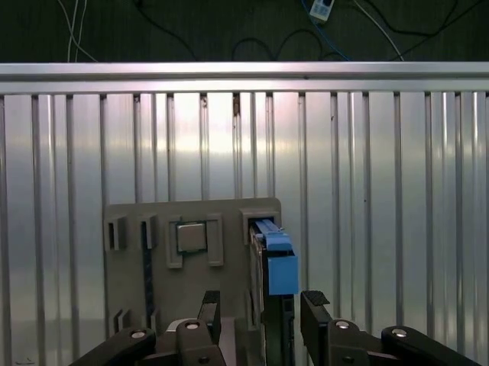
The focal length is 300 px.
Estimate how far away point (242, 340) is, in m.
0.36
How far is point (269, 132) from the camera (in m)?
0.37
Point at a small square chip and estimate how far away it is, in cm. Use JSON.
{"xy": [190, 238], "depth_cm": 34.8}
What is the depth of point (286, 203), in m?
0.37
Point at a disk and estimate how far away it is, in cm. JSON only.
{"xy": [275, 267], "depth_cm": 20.9}
